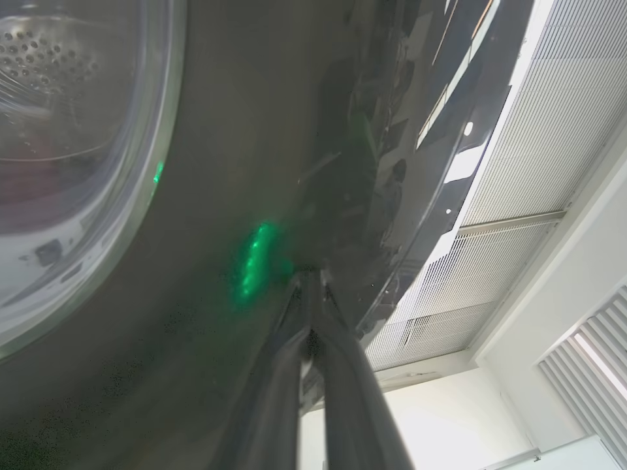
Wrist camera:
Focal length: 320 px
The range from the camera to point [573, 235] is 5.9 feet.
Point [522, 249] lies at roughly 6.3 feet from the camera.
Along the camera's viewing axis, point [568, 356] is 6.4 feet out.
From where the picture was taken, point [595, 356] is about 5.9 feet away.
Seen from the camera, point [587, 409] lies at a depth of 6.1 feet.
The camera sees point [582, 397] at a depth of 6.2 feet.
